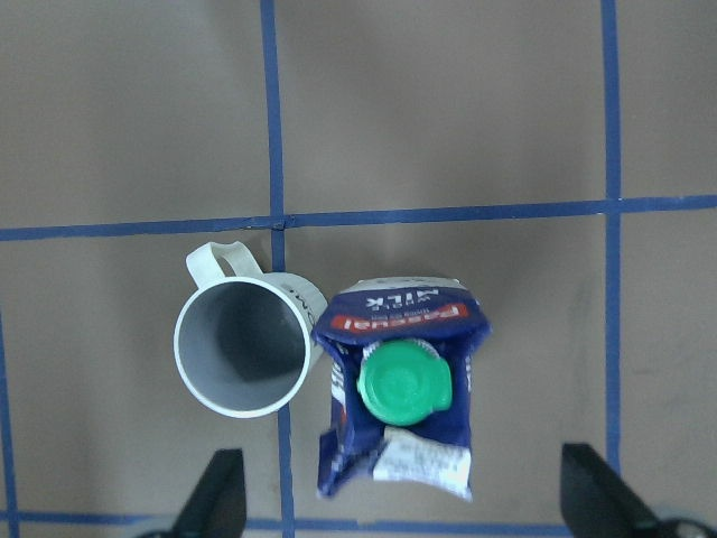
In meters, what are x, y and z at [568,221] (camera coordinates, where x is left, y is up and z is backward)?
(-0.147, 0.034, -0.369)

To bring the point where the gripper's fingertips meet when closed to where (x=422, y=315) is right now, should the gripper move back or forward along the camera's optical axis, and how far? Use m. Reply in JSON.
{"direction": "forward", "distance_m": 0.079}

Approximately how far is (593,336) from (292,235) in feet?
0.75

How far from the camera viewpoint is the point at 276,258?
1.298 feet

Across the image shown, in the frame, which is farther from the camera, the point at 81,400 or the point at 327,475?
the point at 81,400

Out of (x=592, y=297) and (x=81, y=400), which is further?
(x=81, y=400)

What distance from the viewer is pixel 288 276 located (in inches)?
14.62

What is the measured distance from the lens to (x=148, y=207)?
40.6 centimetres

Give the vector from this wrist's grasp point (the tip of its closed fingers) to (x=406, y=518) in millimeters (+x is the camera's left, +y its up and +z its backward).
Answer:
(-23, -132, -236)

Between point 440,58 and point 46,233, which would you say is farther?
point 46,233

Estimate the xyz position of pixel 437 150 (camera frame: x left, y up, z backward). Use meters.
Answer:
(-0.055, 0.085, -0.376)

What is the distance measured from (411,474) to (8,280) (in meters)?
0.38

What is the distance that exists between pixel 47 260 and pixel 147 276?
0.09 meters

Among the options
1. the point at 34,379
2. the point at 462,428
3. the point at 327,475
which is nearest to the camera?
the point at 462,428

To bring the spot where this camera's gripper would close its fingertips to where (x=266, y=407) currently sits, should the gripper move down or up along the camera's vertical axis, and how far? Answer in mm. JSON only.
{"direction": "down", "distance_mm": 23}

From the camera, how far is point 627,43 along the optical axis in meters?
0.36

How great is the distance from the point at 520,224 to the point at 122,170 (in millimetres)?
305

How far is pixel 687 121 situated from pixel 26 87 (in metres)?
0.49

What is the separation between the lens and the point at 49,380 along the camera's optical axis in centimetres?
42.5

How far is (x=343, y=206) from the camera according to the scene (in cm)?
38.7

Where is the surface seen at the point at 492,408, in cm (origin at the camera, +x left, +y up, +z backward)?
(-9.7, -10.3, -38.3)

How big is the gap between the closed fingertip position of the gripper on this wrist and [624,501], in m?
0.07

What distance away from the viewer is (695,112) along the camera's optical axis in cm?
35.4

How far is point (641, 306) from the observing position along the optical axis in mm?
366

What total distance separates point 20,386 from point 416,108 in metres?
0.39

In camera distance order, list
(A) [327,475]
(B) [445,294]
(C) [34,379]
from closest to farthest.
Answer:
(A) [327,475]
(B) [445,294]
(C) [34,379]

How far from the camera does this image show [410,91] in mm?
376
